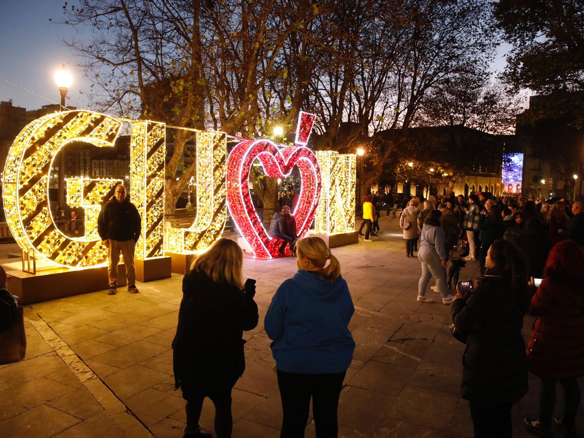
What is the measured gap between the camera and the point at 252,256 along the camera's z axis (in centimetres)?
1203

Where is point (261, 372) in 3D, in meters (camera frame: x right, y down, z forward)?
(-0.32, 1.64, 4.90)

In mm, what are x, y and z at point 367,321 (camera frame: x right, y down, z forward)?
(1134, 1523, 6776)

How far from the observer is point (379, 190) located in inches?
1492

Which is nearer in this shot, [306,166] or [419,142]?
[306,166]

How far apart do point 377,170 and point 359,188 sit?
98.7 inches

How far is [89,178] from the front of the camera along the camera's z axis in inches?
313

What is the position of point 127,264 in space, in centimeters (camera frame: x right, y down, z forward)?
(-289, 79, 811)

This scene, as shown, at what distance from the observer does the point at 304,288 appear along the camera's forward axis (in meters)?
2.68

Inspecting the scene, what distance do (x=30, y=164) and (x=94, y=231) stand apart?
1.66 metres

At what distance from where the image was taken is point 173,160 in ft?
42.5

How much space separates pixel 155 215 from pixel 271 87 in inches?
455

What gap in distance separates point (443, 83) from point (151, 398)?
23.0 meters

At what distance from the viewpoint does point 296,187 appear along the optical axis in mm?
50411

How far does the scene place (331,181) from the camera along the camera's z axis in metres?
14.5

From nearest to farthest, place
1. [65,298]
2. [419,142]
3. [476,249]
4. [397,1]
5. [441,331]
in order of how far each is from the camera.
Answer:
[441,331] → [65,298] → [476,249] → [397,1] → [419,142]

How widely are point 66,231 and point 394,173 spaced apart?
1025 inches

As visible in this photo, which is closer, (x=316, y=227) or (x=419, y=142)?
(x=316, y=227)

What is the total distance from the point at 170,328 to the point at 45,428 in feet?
8.41

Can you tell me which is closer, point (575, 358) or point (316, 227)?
point (575, 358)

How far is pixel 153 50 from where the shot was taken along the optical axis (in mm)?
14555

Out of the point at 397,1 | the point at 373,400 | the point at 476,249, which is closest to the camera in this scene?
the point at 373,400

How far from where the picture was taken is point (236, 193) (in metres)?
10.9
